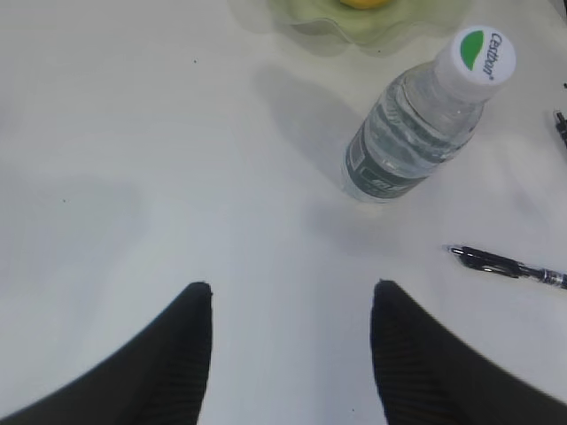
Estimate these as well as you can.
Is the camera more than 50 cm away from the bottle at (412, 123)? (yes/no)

No

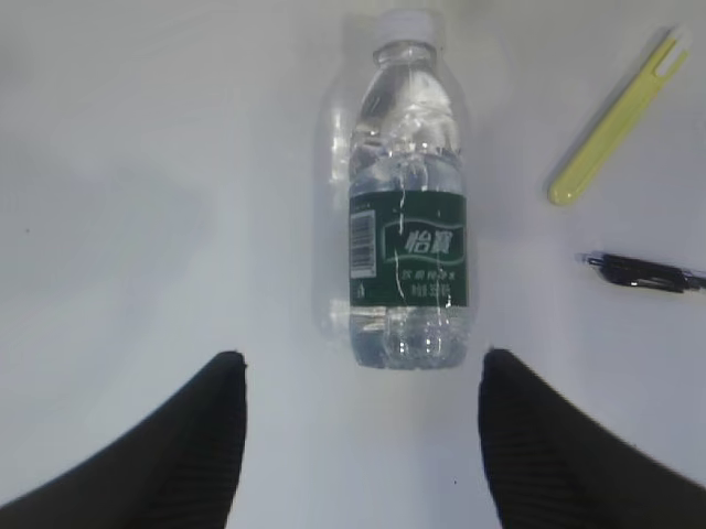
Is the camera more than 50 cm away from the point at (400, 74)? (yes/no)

No

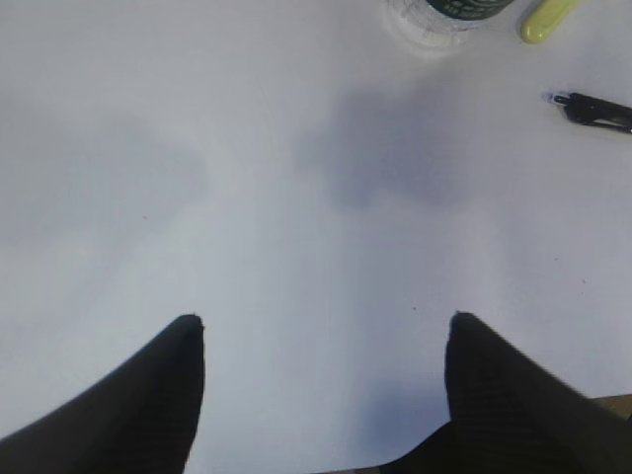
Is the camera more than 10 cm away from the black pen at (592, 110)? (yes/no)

Yes

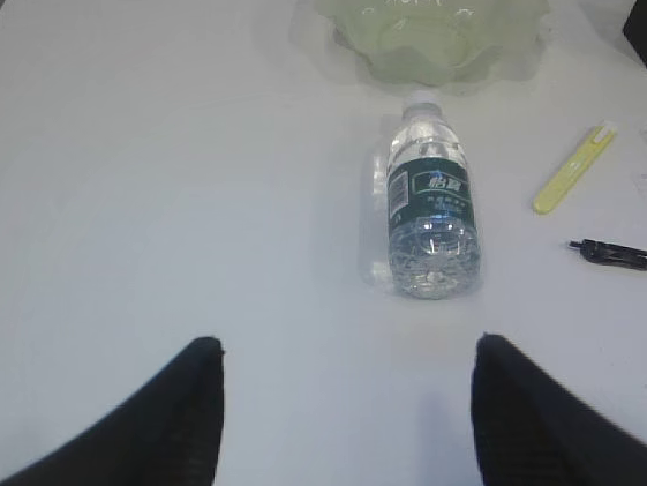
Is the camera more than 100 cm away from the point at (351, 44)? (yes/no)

No

